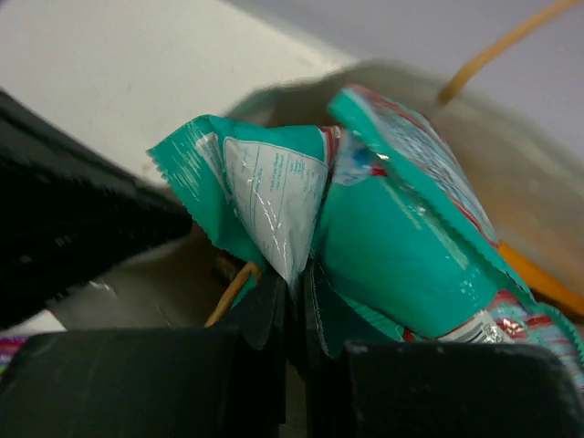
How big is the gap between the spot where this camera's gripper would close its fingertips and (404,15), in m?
0.336

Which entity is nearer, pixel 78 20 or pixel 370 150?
pixel 370 150

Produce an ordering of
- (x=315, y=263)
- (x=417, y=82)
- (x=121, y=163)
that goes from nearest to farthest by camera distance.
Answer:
(x=315, y=263)
(x=417, y=82)
(x=121, y=163)

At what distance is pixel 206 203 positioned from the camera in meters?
0.119

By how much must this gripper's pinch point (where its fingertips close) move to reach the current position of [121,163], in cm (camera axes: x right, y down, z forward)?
(-19.9, -8.7, 25.3)

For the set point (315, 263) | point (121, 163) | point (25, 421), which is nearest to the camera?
point (25, 421)

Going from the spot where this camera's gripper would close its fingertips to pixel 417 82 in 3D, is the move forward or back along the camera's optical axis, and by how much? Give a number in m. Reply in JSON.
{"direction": "forward", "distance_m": 0.202}

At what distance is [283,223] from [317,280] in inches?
0.84

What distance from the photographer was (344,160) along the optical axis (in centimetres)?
12.5

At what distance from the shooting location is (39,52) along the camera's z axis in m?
0.428

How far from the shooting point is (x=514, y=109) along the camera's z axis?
385mm

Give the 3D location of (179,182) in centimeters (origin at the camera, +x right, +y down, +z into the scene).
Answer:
(-3.9, -1.4, 11.7)

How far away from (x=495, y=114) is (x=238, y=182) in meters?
0.332

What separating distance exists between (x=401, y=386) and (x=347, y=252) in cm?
9.3

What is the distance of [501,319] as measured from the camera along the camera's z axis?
0.116 m

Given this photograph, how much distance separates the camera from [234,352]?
0.128 feet

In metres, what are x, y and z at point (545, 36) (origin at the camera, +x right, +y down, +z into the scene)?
(0.212, -0.162, 0.306)

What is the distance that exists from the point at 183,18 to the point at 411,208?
43.6 centimetres

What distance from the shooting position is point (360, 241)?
0.396 ft

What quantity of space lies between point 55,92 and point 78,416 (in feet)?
1.651

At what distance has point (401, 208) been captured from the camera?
0.380ft

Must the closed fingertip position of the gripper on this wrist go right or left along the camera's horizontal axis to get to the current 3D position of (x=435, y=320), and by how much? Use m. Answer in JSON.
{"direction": "right", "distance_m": 0.045}

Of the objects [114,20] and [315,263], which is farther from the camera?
[114,20]

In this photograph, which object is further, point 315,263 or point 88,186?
point 315,263

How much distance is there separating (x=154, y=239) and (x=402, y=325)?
97mm

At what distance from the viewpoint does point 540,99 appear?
0.357 meters

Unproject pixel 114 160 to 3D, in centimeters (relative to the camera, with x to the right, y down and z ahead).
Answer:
(-20.9, -7.3, 40.3)
